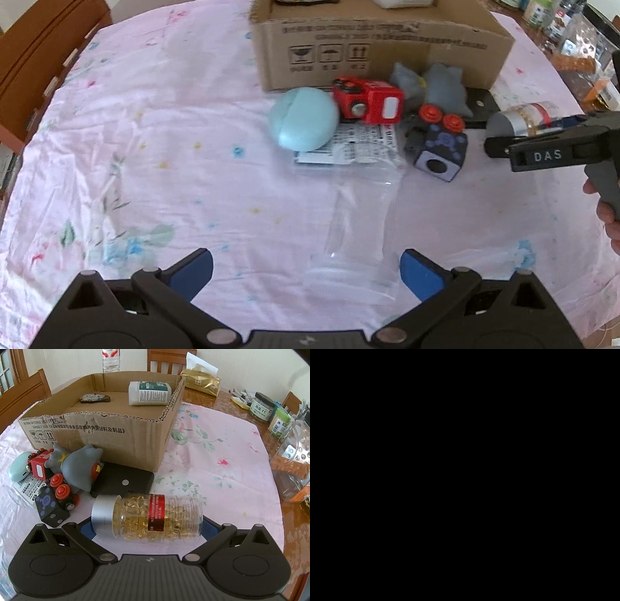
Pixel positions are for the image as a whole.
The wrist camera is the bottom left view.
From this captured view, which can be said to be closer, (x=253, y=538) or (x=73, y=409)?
(x=253, y=538)

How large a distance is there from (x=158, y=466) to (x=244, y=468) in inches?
5.59

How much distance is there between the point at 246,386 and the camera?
81.5 centimetres

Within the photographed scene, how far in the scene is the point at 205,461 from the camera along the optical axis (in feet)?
0.650

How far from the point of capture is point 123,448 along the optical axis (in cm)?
15.2

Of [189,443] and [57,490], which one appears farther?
[189,443]

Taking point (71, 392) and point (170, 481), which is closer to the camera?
point (170, 481)

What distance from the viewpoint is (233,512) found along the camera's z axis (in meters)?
0.152

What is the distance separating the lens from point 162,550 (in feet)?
0.428

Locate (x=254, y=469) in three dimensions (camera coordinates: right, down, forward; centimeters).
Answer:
(17.1, -2.1, 19.3)

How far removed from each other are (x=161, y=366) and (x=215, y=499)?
1174 millimetres

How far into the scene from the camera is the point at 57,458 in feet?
0.475

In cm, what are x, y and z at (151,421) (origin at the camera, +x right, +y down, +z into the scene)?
(0.1, -5.3, 11.8)

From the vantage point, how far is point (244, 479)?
0.181 metres

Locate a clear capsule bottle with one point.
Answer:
[155, 518]

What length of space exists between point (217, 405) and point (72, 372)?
152.5 centimetres

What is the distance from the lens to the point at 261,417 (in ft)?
0.963

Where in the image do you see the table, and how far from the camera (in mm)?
(223, 469), 190 mm

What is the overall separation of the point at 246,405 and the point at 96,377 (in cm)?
44.6
